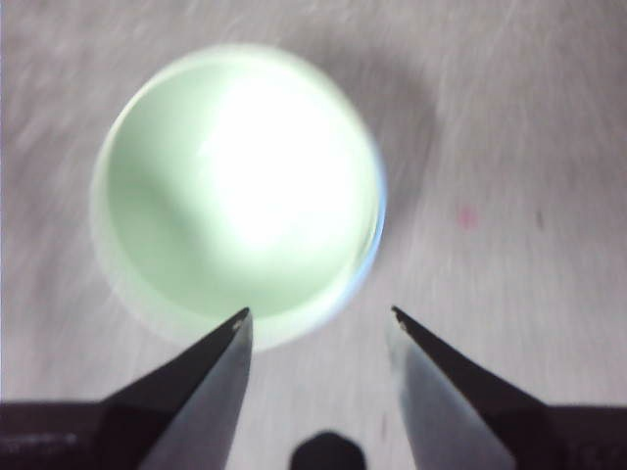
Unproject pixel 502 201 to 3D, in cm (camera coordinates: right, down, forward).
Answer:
(10.0, -1.8, 24.6)

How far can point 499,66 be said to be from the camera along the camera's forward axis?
0.251 metres

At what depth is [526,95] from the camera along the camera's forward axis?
24.6 centimetres

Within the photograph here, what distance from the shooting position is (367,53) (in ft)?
0.902

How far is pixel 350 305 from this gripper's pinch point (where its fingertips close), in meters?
0.136

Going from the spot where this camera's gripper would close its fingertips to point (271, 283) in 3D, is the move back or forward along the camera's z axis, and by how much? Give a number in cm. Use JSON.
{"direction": "forward", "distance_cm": 10.7}

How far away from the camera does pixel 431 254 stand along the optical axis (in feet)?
0.839

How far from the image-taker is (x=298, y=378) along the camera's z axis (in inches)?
10.83

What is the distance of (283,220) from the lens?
266 mm

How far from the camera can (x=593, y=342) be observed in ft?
0.751

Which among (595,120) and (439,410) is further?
(595,120)

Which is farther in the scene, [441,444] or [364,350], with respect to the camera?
[364,350]

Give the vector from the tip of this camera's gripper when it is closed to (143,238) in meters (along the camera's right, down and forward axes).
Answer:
(-0.093, -0.023, 0.097)

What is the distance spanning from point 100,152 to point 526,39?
297mm

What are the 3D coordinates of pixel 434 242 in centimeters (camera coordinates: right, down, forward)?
(6.5, 0.5, 25.6)

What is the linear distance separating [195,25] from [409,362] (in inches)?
11.58

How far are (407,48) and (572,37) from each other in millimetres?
89

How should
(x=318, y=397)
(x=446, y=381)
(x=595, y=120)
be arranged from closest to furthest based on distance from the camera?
1. (x=446, y=381)
2. (x=595, y=120)
3. (x=318, y=397)

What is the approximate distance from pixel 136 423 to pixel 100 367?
295mm

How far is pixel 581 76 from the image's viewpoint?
0.779 feet

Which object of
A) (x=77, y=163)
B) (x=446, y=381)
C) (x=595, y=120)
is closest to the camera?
(x=446, y=381)

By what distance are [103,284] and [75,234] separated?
4.6 cm

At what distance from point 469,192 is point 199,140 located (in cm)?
15.6

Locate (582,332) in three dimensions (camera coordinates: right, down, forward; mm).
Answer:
(136, 51, 231)

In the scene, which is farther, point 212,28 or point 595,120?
point 212,28

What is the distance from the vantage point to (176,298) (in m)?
0.223

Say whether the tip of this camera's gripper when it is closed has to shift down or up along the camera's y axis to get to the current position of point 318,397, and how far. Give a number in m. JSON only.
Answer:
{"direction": "down", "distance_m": 0.074}
